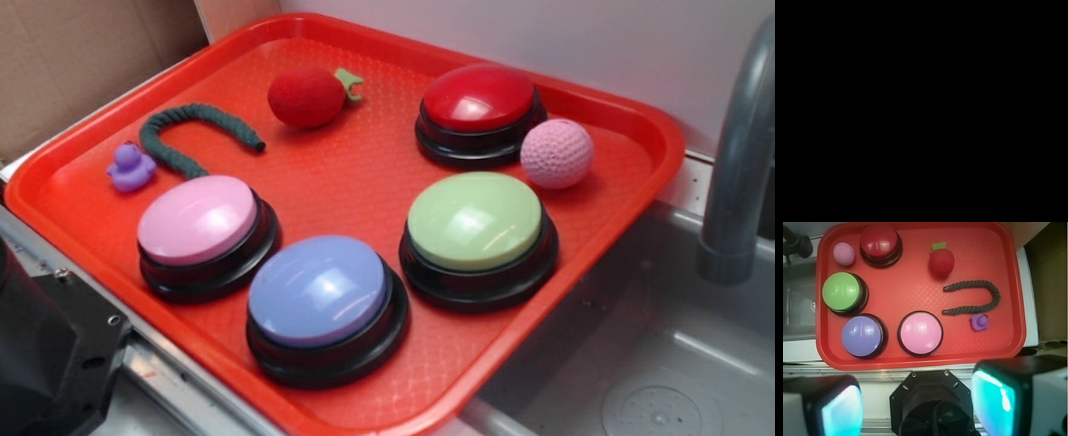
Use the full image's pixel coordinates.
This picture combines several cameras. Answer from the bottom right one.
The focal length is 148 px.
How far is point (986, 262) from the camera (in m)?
0.29
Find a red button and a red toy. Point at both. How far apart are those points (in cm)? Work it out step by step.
Red button: pixel (879, 240), depth ≈ 26.3 cm
Red toy: pixel (941, 262), depth ≈ 26.2 cm
Difference in the image plane ≈ 12.2 cm
Depth difference = 26.3 - 26.2 = 0.1 cm
Straight-line distance = sqrt(difference in the image plane^2 + depth difference^2) = sqrt(12.2^2 + 0.1^2) = 12.2 cm
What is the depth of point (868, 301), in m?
0.29
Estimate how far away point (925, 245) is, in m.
0.30
